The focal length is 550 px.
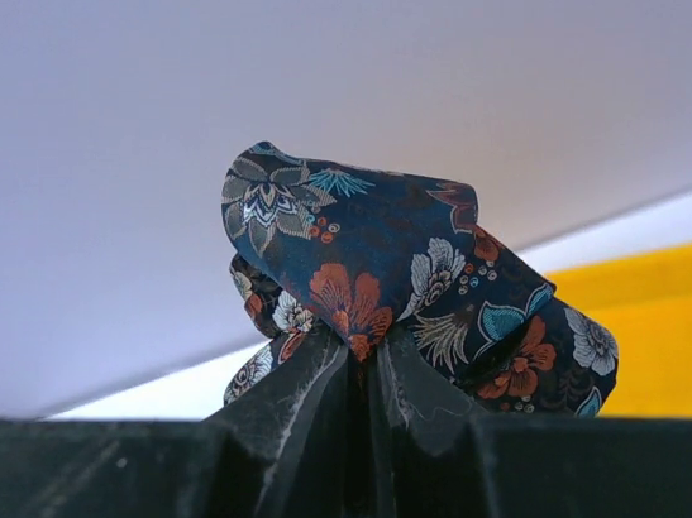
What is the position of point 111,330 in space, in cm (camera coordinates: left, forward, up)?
(28.9, 68.9, -8.8)

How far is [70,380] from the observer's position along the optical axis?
79.0 cm

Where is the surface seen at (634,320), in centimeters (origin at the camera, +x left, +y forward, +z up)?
(-26.2, 48.5, -5.6)

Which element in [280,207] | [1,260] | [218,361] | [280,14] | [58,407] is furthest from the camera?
[58,407]

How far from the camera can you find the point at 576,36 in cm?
38.7

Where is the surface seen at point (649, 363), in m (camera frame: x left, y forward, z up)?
(-0.261, 0.459, -0.090)

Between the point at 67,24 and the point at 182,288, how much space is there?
312 mm

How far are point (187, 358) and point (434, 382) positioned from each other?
2.294 ft

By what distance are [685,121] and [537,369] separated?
422mm

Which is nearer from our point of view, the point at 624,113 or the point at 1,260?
the point at 624,113

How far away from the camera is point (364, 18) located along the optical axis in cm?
37.5

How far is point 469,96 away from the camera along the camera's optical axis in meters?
0.43

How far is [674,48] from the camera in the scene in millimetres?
395

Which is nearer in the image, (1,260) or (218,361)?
(1,260)

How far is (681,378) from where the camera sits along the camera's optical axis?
1.444 feet

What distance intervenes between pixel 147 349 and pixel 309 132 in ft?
1.39

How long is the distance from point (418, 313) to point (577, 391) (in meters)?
0.05

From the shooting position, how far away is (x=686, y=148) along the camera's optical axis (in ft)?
1.55

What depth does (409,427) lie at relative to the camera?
7.2 centimetres

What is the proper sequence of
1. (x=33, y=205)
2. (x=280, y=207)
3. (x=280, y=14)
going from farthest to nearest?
(x=33, y=205) → (x=280, y=14) → (x=280, y=207)

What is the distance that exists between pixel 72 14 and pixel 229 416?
15.07 inches

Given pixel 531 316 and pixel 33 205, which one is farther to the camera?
pixel 33 205

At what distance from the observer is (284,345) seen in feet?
0.40
